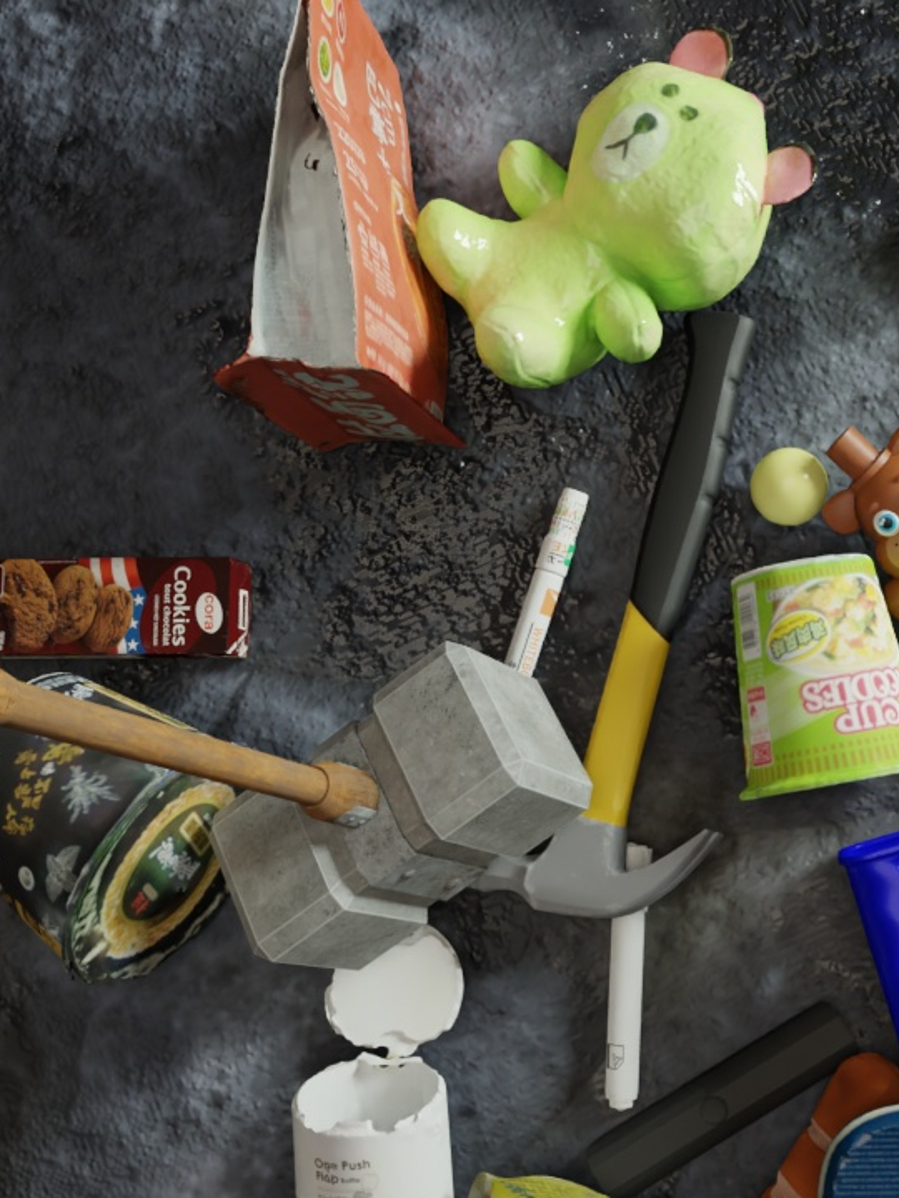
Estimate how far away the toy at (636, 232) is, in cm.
78.5
